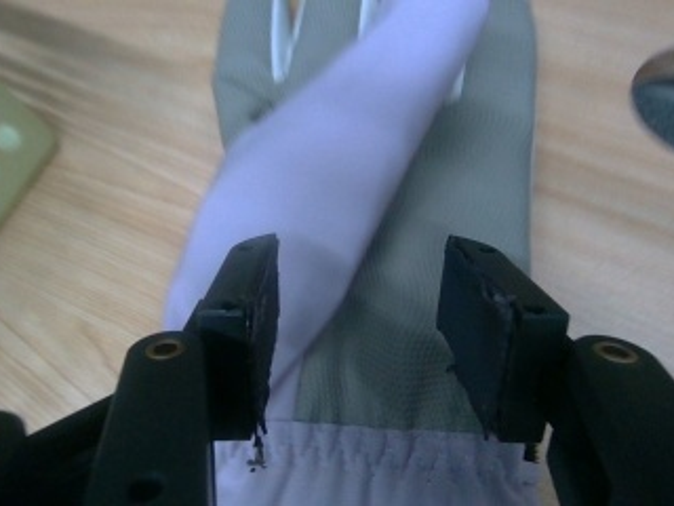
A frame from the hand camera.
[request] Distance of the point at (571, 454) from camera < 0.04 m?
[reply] No.
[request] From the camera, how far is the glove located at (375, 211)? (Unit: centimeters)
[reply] 10.3 cm.
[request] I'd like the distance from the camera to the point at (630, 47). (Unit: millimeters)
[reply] 174 mm.
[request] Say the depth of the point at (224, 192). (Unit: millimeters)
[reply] 118 mm.
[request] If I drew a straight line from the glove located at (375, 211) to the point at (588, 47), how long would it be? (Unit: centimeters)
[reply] 13.2 cm.
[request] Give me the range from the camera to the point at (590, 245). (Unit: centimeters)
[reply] 15.0 cm.
